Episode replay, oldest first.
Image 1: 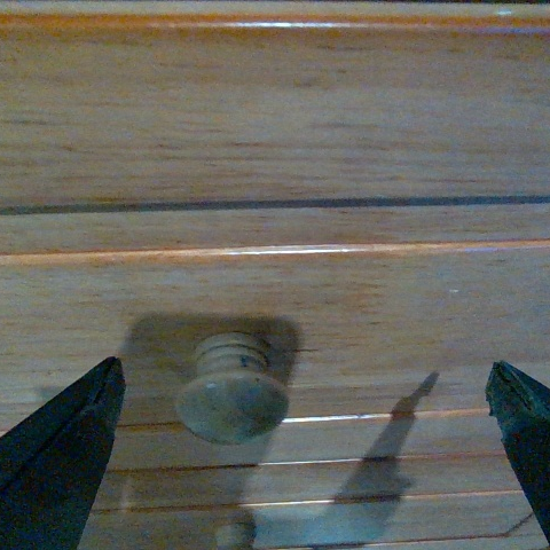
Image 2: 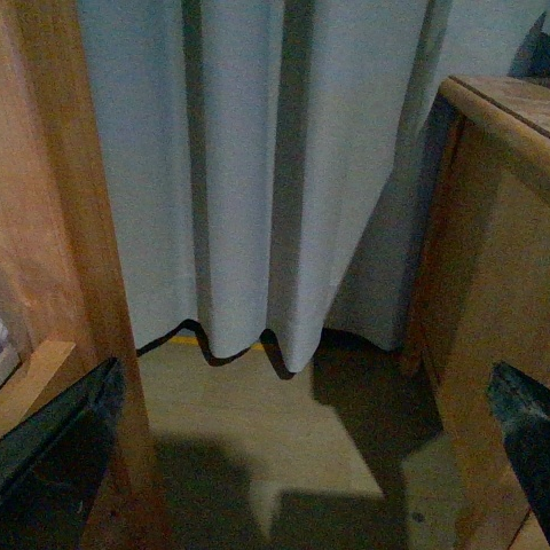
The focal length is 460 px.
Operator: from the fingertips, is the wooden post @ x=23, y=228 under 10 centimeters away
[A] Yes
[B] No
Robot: [B]
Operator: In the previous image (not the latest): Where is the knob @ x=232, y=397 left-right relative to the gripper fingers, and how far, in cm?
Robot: 1.5 centimeters to the left
